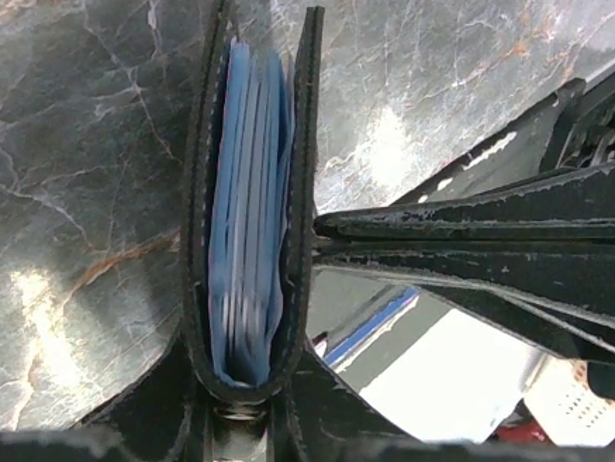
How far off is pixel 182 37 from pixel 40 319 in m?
0.070

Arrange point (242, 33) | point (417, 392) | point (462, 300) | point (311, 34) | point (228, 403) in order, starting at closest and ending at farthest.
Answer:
point (228, 403), point (311, 34), point (242, 33), point (462, 300), point (417, 392)

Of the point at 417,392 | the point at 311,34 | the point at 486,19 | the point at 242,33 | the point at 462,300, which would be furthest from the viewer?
the point at 417,392

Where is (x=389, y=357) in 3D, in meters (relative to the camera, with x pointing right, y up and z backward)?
(0.042, -0.066, -0.322)

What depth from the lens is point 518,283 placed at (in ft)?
0.405

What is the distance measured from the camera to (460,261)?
0.424 ft

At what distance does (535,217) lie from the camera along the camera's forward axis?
0.124 meters

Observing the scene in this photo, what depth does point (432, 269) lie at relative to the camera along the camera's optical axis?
131 millimetres

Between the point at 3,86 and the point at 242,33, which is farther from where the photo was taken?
the point at 242,33

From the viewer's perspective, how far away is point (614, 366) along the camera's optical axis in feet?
0.530

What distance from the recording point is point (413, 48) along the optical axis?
196 millimetres

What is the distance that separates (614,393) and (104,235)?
0.436 feet

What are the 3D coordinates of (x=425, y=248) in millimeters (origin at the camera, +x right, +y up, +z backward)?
(25, -4, -134)

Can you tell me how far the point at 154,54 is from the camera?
121 mm

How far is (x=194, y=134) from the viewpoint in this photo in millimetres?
99

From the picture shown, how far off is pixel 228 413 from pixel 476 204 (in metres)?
0.071

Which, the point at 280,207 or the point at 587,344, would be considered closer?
the point at 280,207

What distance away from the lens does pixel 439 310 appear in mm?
348

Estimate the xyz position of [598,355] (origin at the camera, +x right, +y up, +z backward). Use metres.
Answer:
(0.073, -0.032, -0.160)

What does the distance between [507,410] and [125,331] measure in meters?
0.779

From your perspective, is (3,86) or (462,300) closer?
(3,86)

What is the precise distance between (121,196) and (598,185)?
3.83 inches

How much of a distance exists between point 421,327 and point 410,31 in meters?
0.190
